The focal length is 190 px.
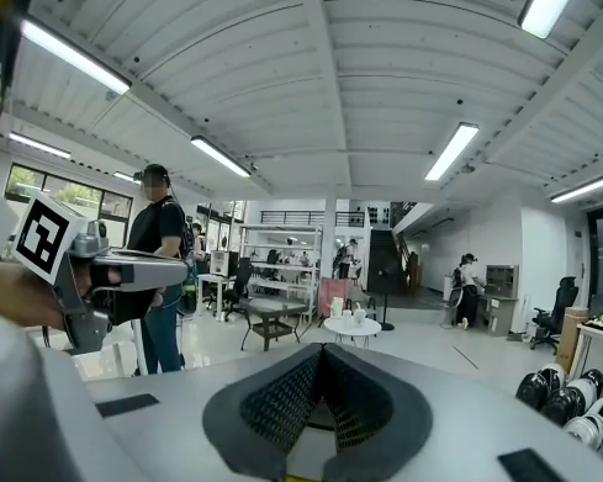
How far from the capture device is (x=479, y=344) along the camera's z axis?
1897mm

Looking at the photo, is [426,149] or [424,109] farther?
[426,149]

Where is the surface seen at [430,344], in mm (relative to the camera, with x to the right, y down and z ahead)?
(1916, 1546, 2171)

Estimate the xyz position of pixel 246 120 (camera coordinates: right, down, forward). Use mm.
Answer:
(-746, -1578, 2230)

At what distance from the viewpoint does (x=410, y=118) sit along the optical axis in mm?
1768

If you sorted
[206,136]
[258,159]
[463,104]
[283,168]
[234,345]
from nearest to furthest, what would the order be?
[463,104]
[234,345]
[206,136]
[258,159]
[283,168]

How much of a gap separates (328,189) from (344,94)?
99.69 inches

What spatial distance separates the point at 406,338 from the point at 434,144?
116.42 inches

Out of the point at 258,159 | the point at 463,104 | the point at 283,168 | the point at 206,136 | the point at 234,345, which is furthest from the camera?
the point at 283,168

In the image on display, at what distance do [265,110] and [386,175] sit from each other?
7.877ft

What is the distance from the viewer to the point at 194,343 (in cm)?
215.3

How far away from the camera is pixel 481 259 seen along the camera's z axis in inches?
117.33

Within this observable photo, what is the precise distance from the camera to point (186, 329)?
100.27 inches

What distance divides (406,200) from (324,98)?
2.863 m

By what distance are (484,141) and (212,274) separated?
491.4 cm

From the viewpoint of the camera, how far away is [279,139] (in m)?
2.652

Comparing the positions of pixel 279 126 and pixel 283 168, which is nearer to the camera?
pixel 279 126

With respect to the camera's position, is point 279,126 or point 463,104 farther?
point 279,126

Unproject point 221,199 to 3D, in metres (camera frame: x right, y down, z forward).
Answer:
(-2.275, -1.196, 5.157)

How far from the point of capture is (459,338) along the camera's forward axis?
2.226 m

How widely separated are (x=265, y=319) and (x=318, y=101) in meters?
2.386

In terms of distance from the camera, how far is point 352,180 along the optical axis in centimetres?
374.6

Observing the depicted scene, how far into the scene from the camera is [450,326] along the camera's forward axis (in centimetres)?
281.1
